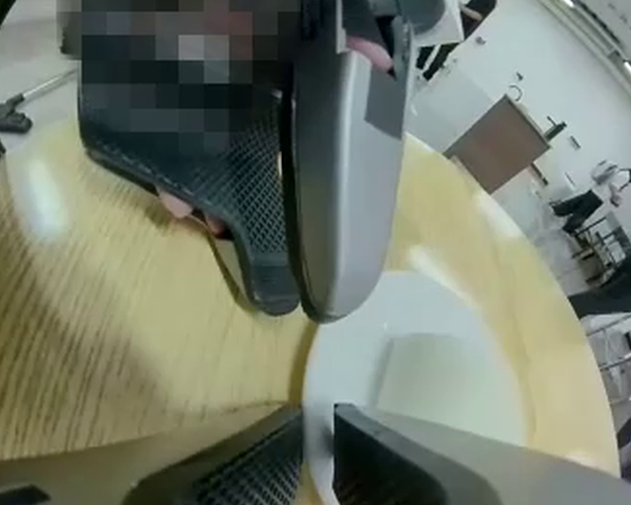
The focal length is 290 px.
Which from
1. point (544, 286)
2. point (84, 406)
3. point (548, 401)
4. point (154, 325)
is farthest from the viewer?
point (544, 286)

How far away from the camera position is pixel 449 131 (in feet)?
9.898

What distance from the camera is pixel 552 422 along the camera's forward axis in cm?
18.4

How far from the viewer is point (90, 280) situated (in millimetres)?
92

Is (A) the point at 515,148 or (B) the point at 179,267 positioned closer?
(B) the point at 179,267

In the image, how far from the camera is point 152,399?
0.084 metres

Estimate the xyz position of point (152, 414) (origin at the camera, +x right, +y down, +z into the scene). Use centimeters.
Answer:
(-5.4, 5.3, 8.2)

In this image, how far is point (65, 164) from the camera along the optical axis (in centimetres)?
10.6

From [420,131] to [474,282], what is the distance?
2605 millimetres

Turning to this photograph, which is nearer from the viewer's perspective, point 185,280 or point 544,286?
point 185,280

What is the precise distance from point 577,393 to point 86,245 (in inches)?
16.13

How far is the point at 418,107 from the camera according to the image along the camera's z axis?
112.07 inches

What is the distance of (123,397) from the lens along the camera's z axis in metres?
0.080

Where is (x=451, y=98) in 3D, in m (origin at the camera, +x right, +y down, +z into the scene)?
(1.548, -1.782, 3.004)

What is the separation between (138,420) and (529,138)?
216.9 cm

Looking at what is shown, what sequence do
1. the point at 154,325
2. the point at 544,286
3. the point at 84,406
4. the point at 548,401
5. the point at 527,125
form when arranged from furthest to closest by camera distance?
the point at 527,125
the point at 544,286
the point at 548,401
the point at 154,325
the point at 84,406

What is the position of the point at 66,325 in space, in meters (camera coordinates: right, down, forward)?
(-0.084, 0.024, 0.081)

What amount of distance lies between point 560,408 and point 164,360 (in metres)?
0.311

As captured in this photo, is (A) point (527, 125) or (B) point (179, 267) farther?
(A) point (527, 125)

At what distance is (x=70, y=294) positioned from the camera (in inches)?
3.38

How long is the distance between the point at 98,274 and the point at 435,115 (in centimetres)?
365.0

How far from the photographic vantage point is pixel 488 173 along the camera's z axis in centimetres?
182.5

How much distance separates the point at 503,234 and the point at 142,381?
14.15 inches
